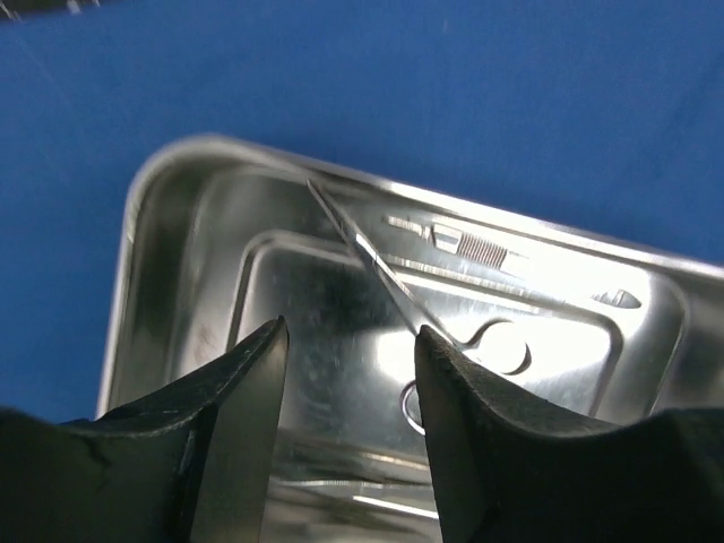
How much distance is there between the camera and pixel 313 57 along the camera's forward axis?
0.18 meters

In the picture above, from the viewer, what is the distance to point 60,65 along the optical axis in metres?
0.18

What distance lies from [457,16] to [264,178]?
0.10 metres

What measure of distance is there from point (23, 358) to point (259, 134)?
15.1 centimetres

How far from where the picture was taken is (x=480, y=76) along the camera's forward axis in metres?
0.18

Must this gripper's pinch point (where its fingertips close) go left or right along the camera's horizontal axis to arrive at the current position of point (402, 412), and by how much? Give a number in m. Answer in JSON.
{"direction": "right", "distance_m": 0.024}

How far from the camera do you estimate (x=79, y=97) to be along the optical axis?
0.18 metres

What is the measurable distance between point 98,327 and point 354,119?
14.6 centimetres

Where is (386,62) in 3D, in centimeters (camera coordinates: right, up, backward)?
(1.3, 8.4, -17.6)

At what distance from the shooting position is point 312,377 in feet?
0.66

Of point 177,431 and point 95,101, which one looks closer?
point 177,431

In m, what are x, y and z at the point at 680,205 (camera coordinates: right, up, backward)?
(0.138, 0.029, -0.184)

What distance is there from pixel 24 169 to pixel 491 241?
7.92 inches

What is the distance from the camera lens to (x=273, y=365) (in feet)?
0.41

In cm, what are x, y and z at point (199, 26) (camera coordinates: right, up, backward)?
(-6.1, 9.9, -17.4)

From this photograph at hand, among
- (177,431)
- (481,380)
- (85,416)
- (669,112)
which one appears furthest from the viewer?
(85,416)

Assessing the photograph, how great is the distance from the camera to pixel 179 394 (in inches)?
3.30

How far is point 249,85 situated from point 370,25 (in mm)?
54

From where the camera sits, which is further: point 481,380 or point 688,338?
point 688,338

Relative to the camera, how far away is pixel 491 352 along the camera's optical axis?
0.20 metres

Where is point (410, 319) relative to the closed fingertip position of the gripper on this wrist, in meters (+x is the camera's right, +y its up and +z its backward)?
(0.027, -0.001, -0.047)

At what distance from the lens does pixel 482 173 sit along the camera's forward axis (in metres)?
0.18

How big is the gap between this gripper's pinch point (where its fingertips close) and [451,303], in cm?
6.4

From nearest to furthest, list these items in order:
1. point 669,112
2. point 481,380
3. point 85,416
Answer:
point 481,380, point 669,112, point 85,416

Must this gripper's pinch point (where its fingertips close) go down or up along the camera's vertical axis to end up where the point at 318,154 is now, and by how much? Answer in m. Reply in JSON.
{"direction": "up", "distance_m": 0.069}

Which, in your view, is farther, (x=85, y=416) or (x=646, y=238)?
(x=85, y=416)

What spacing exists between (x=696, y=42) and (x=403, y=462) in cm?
21.5
